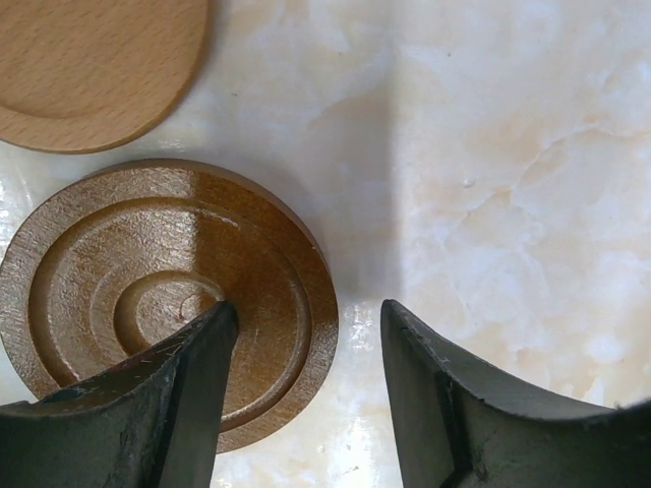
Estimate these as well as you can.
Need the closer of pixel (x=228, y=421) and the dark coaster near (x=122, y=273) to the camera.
The dark coaster near (x=122, y=273) is the nearer one.

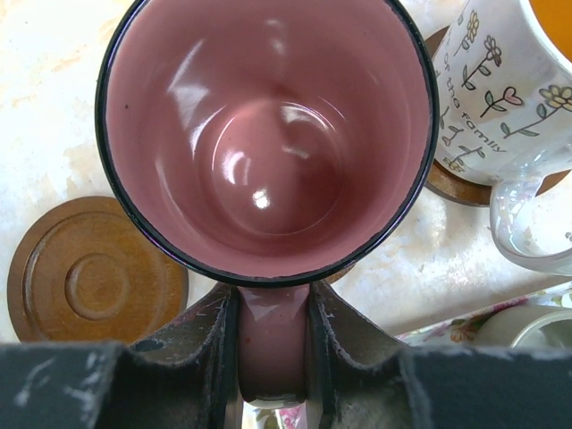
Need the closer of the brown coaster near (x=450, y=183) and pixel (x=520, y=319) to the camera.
Pixel (x=520, y=319) is the nearer one.

